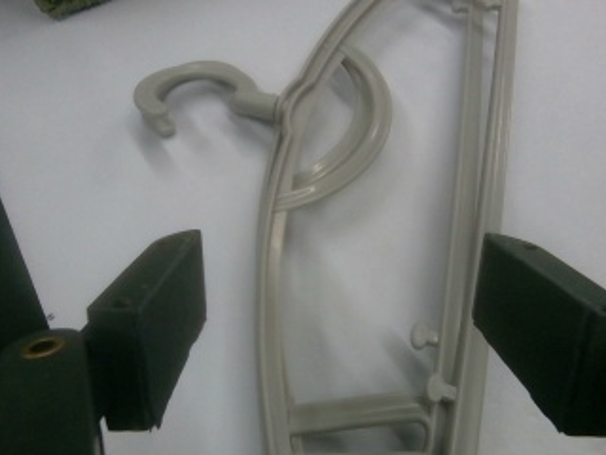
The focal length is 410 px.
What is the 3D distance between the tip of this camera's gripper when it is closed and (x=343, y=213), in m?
0.097

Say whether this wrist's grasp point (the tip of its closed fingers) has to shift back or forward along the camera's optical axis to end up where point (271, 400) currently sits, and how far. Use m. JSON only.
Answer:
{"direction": "forward", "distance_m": 0.044}

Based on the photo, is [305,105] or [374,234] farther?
[305,105]

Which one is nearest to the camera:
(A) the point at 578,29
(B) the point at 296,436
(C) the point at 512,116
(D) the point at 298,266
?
(B) the point at 296,436

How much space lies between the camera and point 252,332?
0.177 m

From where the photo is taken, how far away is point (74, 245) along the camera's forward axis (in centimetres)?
19.8

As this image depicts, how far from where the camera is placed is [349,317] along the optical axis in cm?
18.0

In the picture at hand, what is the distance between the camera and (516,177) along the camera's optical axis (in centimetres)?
21.8

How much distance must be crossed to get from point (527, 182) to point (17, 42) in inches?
13.13

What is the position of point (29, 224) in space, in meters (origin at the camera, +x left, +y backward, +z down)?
(0.136, -0.204, -0.001)

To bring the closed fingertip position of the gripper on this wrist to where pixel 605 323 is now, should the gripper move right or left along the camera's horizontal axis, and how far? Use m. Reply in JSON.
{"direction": "right", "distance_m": 0.040}

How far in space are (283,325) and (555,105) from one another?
20.8cm

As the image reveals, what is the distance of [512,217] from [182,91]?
0.200m

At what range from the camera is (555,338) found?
0.073m

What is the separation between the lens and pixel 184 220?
0.205 metres

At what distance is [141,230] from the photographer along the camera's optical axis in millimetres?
202

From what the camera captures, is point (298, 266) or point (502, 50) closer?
point (298, 266)

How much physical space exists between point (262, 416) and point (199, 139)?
5.91 inches

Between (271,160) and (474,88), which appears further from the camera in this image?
(474,88)

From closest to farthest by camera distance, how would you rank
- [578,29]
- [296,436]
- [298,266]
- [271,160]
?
[296,436] → [298,266] → [271,160] → [578,29]

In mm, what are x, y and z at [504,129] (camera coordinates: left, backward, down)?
(-112, -229, -54)

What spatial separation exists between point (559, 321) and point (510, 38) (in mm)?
250

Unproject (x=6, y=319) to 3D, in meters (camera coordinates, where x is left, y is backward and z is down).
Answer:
(0.165, -0.227, 0.051)

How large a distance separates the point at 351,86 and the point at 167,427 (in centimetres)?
20.7

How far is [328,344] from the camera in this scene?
0.573 ft

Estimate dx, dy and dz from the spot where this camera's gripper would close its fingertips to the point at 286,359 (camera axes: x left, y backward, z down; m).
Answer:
(0.015, -0.059, 0.048)

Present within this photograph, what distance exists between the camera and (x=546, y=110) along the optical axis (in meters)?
0.243
